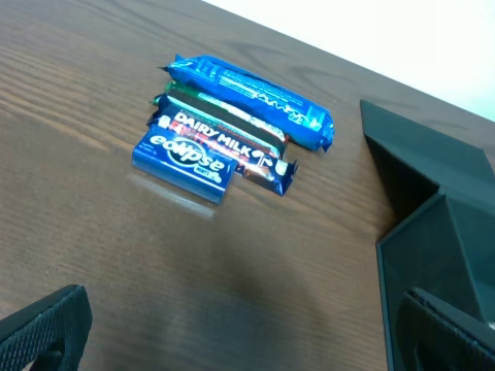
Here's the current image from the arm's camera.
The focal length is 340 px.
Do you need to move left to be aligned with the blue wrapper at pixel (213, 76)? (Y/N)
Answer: Y.
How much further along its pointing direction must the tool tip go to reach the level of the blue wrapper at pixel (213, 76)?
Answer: 268 millimeters more.
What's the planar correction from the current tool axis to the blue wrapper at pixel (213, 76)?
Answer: You'd move 26 millimeters left and 24 millimeters up.
